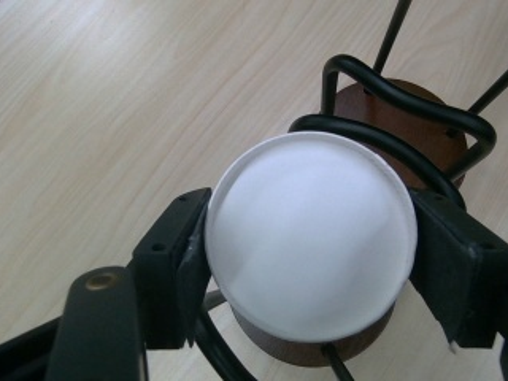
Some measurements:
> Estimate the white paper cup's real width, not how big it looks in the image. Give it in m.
around 0.051 m
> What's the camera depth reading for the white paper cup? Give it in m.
around 0.086 m
